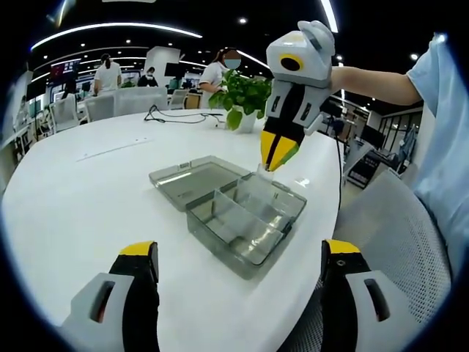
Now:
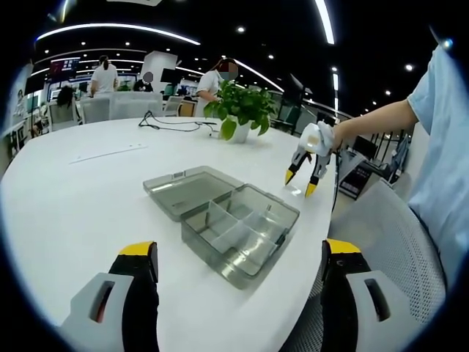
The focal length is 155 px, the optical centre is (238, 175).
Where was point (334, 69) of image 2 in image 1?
[339, 58]
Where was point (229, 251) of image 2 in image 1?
[235, 240]
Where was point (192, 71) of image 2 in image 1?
[196, 64]
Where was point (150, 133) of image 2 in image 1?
[156, 127]
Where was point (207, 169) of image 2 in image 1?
[213, 159]
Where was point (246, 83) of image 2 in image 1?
[251, 73]
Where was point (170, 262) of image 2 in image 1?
[175, 252]
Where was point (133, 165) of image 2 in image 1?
[139, 158]
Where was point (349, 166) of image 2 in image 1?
[357, 155]
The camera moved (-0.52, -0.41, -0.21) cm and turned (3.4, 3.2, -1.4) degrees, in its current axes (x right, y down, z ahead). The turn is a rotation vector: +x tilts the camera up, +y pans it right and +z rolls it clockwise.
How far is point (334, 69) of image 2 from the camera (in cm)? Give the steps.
Match in image 1: (339, 58)
Lens distortion: too large to triangulate
Estimated depth ~ 299.8 cm
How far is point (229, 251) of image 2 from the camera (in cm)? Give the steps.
Match in image 1: (235, 240)
Lens distortion: too large to triangulate
Estimated depth ~ 20.0 cm
